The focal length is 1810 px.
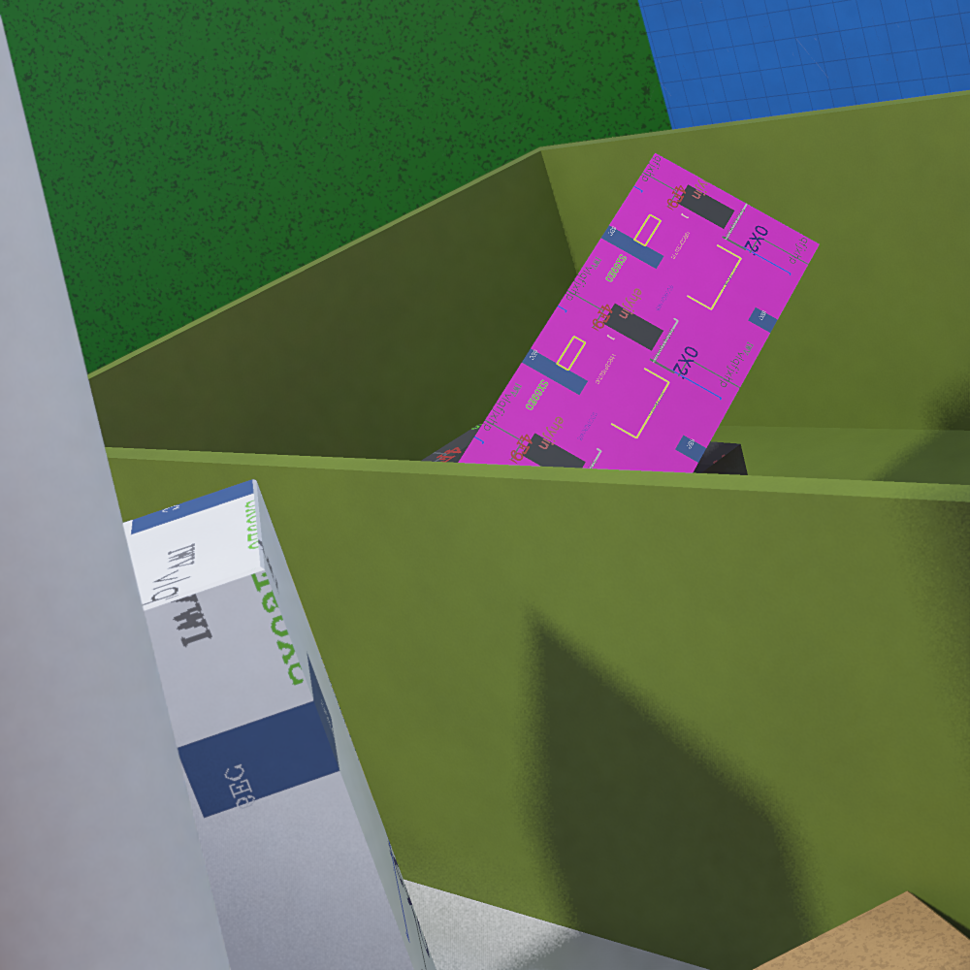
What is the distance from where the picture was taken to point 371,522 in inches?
22.84

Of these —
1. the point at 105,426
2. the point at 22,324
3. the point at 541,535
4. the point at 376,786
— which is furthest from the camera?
the point at 105,426

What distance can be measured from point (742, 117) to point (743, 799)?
0.990 metres

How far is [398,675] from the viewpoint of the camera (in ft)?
2.000

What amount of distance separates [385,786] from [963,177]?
403 millimetres

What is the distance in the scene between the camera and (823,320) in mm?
925

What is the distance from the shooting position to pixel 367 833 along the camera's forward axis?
464mm

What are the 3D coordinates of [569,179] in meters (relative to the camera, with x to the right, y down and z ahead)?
(0.047, -0.169, 1.000)

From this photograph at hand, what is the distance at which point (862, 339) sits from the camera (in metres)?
0.913

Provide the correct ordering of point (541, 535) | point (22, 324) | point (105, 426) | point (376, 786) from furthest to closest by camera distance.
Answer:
point (105, 426) → point (376, 786) → point (541, 535) → point (22, 324)

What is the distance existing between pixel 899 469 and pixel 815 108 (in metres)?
0.564

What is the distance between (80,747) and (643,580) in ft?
0.815

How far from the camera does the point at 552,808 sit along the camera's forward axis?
583mm

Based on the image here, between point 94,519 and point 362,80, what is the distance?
12.683 feet

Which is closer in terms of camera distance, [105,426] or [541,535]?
[541,535]

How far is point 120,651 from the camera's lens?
29.0 cm

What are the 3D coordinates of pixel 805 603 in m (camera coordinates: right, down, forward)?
(0.083, 0.031, 0.466)

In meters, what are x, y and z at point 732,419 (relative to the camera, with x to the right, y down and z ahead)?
(0.137, -0.036, 0.998)

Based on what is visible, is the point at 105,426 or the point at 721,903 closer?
the point at 721,903

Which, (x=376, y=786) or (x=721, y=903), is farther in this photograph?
(x=376, y=786)

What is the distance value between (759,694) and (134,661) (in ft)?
0.790

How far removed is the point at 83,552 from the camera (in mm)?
283

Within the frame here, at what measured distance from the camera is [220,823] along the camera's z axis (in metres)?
0.446
